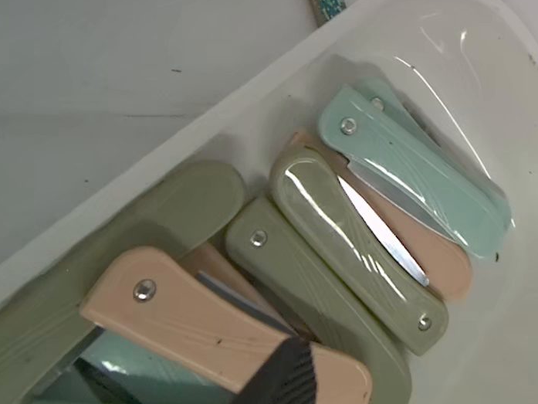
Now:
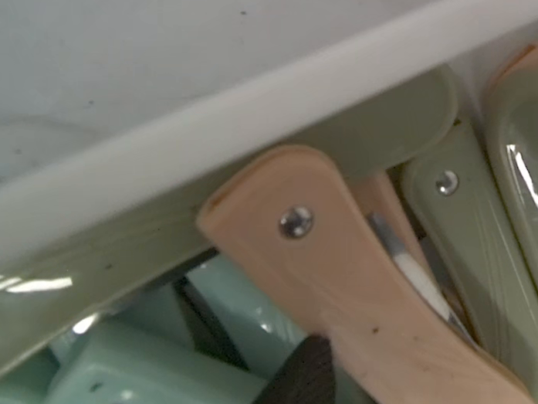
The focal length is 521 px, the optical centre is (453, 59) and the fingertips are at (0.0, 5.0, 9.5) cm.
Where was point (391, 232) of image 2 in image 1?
[223, 282]
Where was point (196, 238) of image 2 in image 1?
[84, 324]
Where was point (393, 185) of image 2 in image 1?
[220, 253]
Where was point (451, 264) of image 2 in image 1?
[282, 294]
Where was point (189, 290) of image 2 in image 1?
[87, 368]
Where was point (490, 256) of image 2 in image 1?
[307, 280]
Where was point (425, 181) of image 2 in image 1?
[242, 243]
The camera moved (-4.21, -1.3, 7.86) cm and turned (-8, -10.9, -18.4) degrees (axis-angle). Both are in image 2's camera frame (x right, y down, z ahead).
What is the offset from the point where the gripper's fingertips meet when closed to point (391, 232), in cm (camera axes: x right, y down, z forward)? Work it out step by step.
In image 1: (223, 282)
Lens distortion: small, but non-square pixels can throw off triangulation
Depth ≈ 11.0 cm
Right of the camera ≈ -1.3 cm
Down from the camera ≈ 3.4 cm
Offset = (right, down, depth) − fingertips = (-1.3, 3.4, 11.0) − (0.0, 5.0, 9.5) = (-1.3, -1.6, 1.5) cm
If I closed now, would that point be between the fingertips? no
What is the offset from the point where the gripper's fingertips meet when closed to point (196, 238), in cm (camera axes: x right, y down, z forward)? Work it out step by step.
In image 1: (84, 324)
Lens distortion: small, but non-square pixels can throw off triangulation
Depth ≈ 9.6 cm
Right of the camera ≈ -4.8 cm
Down from the camera ≈ 3.1 cm
Offset = (right, down, depth) − fingertips = (-4.8, 3.1, 9.6) − (0.0, 5.0, 9.5) = (-4.8, -1.9, 0.1) cm
If I closed now, would that point be between the fingertips? maybe
